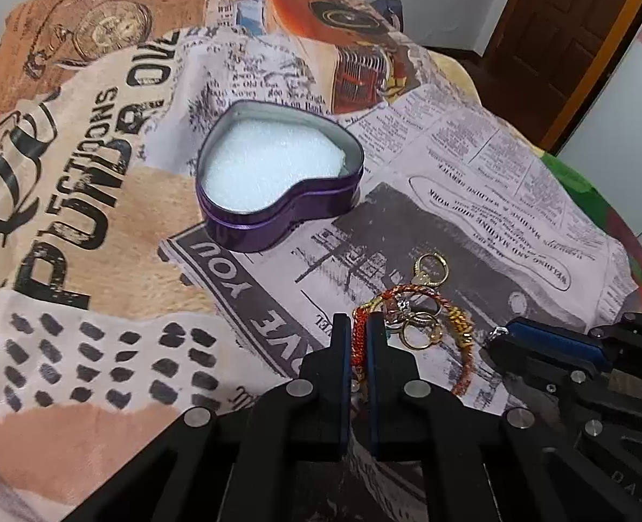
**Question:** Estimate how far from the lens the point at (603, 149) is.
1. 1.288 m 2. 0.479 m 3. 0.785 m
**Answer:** 3. 0.785 m

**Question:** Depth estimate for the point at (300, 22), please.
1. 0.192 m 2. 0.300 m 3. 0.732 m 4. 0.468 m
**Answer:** 4. 0.468 m

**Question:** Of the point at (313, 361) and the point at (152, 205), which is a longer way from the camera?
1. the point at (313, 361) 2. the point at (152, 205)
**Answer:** 2. the point at (152, 205)

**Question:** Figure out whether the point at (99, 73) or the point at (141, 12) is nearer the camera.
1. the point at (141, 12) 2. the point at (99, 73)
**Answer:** 2. the point at (99, 73)

